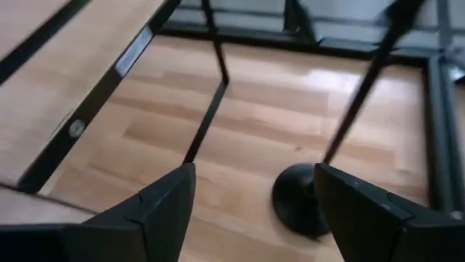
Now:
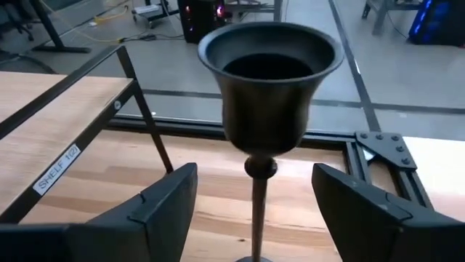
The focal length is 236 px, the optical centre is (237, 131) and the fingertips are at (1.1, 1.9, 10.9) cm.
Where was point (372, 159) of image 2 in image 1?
[459, 80]
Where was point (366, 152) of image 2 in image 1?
[453, 71]
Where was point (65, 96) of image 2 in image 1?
out of view
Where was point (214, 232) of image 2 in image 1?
[271, 140]
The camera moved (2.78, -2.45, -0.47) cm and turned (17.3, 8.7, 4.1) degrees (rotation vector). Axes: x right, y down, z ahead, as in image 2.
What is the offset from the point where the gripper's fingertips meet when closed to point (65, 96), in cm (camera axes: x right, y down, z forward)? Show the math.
Match in image 1: out of view, so can't triangulate
Depth ≈ 20.2 cm
Right of the camera ≈ -15.0 cm
Down from the camera ≈ -3.0 cm
From the fingertips = (right, down, depth) - fingertips = (-15.0, -3.0, 20.2) - (1.1, 1.9, 10.9) = (-16.1, -4.9, 9.3) cm
Between the fingers? no
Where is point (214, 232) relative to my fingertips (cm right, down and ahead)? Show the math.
Match in image 1: (271, 140)
Lens distortion: small
Corrected for the turn = (271, 140) rotated by (-17.3, -8.7, -4.1) degrees = (239, 213)
Disparity in x = 239 - 214 = 25 px
Pixels from centre = 239 - 237 = 2 px
Depth = (focal length · move right - pixels from centre · move ahead) / disparity = (236 · 2.78 - 2 · (-0.47)) / 25 = (656.08 - (-0.94)) / 25 = 657.02 / 25 = 26.3 cm
Right of the camera ≈ -2.5 cm
Down from the camera ≈ 11.4 cm
From the fingertips = (right, down, depth) - fingertips = (-2.5, 11.4, 26.3) - (1.1, 1.9, 10.9) = (-3.6, 9.5, 15.4) cm
Between the fingers? no
